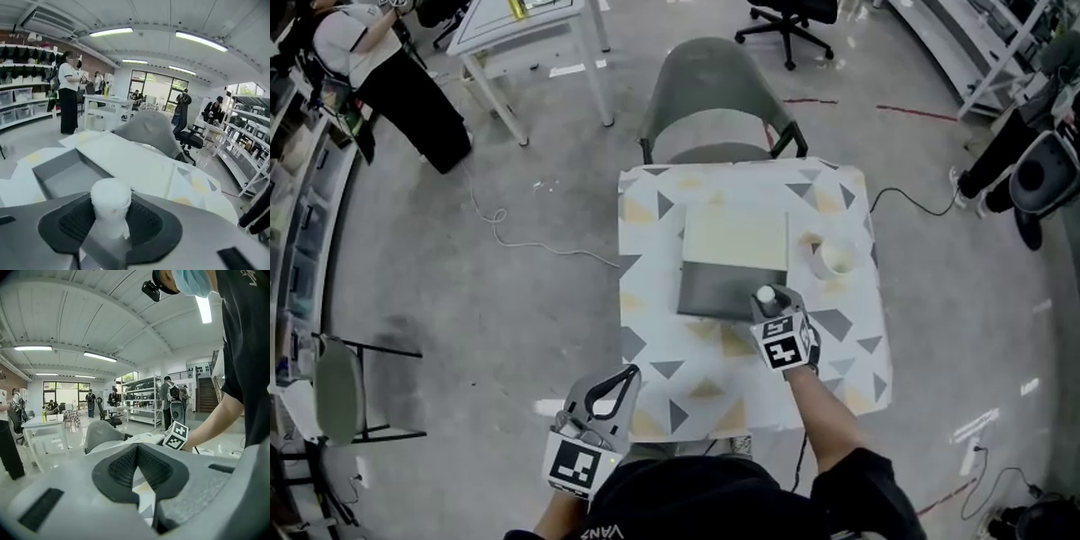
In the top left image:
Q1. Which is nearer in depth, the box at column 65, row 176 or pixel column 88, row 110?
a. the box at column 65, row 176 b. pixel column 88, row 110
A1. a. the box at column 65, row 176

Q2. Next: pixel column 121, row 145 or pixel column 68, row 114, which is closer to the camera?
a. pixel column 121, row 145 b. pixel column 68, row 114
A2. a. pixel column 121, row 145

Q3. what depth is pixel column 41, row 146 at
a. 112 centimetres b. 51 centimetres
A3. a. 112 centimetres

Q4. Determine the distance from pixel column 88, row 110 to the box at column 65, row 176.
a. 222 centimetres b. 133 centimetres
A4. b. 133 centimetres

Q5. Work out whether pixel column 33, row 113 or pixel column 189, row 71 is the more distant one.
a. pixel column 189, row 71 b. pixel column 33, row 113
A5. a. pixel column 189, row 71

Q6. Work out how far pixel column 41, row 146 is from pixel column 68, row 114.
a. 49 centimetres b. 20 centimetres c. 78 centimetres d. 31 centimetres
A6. c. 78 centimetres

